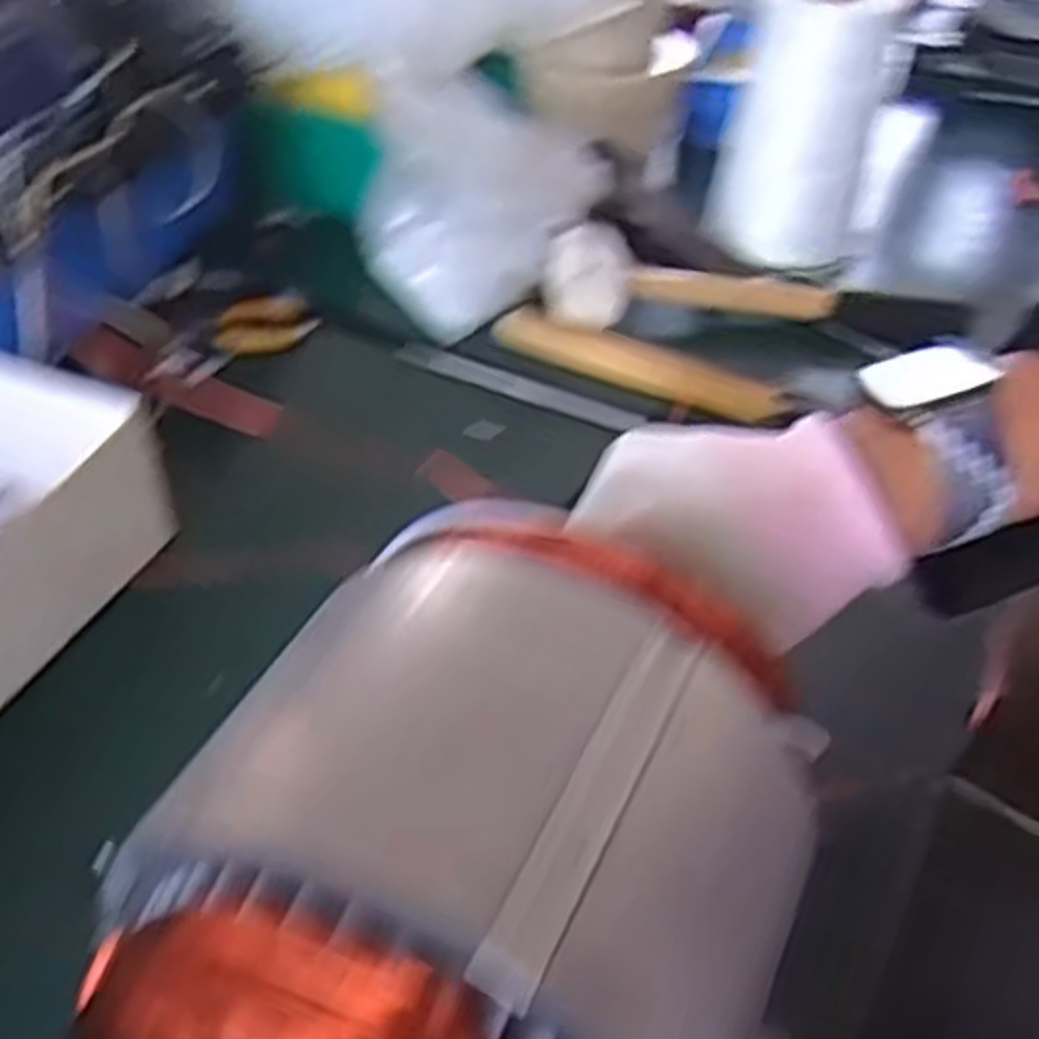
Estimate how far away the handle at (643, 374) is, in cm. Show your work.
Edges: (496, 329), (785, 414)
Actual span parallel to the image plane ~ 18.1 cm
Span in the image = sqrt((785 - 496)**2 + (414 - 329)**2) = 301 px
Focal length ~ 1120 px
Depth = focal length * actual span / span in the image = 1120 * 18.1 / 301 = 67.3 cm
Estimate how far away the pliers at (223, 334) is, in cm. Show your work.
Edges: (159, 349), (317, 310)
Actual span parallel to the image plane ~ 10.5 cm
Span in the image = sqrt((317 - 159)**2 + (349 - 310)**2) = 163 px
Depth = focal length * actual span / span in the image = 1120 * 10.5 / 163 = 72.1 cm
